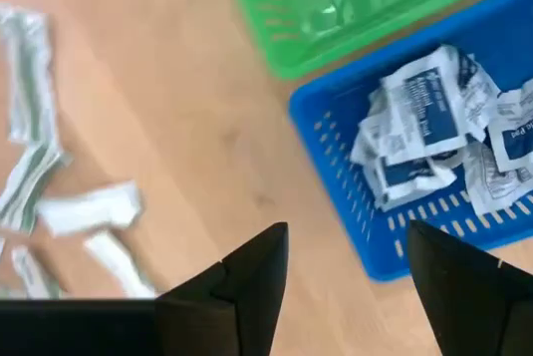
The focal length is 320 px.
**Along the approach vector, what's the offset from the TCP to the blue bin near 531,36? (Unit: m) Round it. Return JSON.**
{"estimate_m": 0.10}

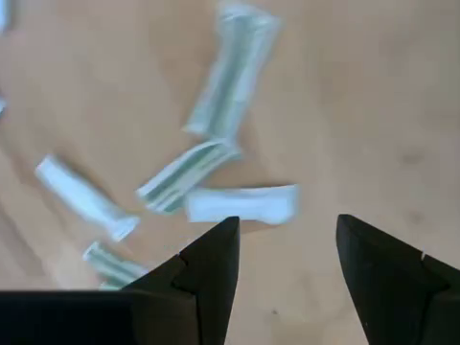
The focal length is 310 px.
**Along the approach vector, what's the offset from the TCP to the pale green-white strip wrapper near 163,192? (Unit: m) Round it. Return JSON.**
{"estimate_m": 0.13}

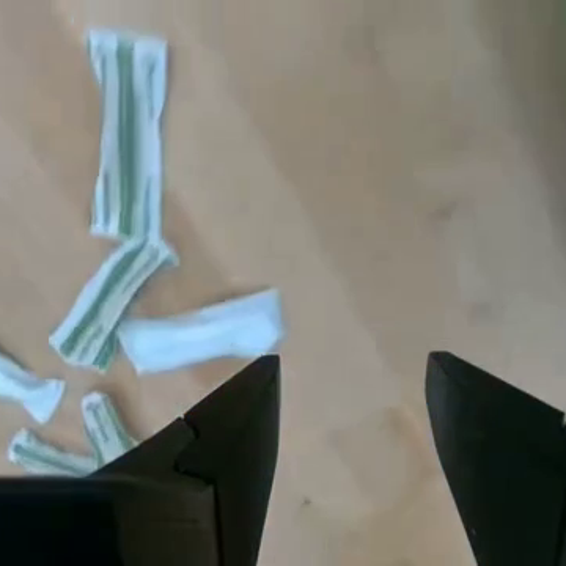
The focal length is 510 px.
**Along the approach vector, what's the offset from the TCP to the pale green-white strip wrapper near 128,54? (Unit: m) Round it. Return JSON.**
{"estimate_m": 0.12}

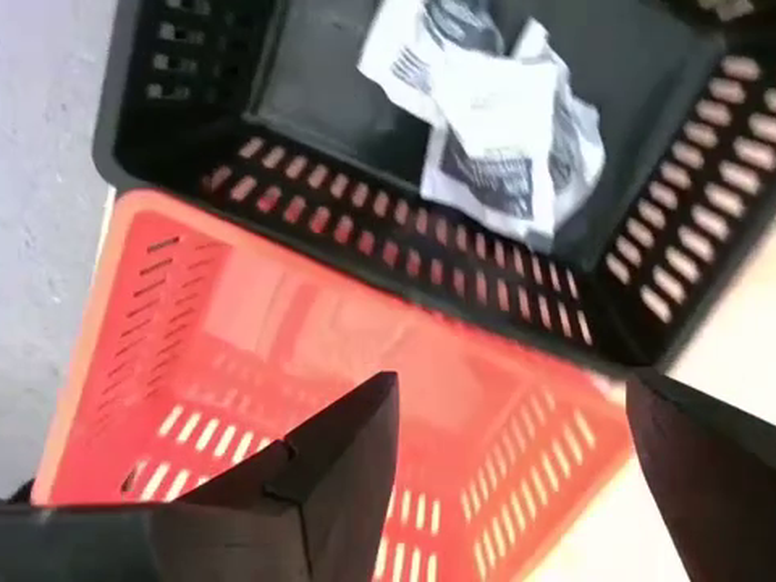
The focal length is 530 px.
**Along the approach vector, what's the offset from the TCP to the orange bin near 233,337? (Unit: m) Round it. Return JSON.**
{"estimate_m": 0.08}

